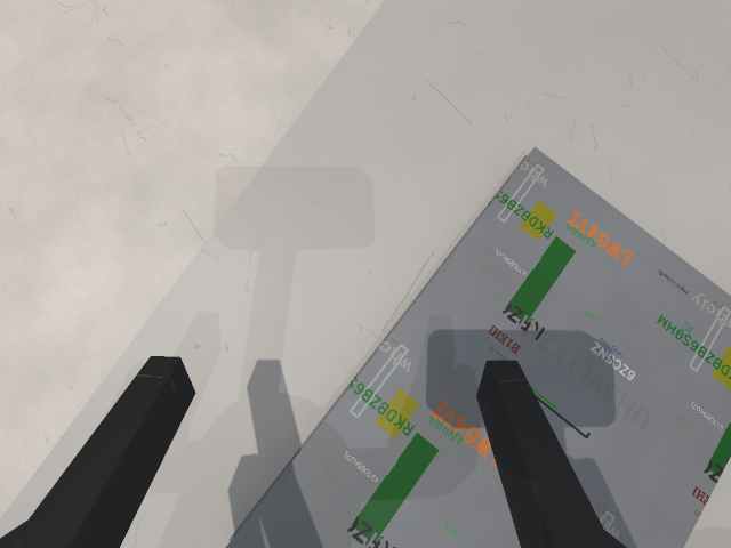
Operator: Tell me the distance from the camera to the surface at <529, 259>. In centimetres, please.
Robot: 15.5
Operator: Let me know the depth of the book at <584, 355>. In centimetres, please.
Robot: 15.0
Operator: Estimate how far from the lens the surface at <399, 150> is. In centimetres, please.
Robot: 16.9
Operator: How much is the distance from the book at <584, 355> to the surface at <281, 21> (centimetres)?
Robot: 21.5
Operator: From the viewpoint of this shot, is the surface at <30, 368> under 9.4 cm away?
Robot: No.
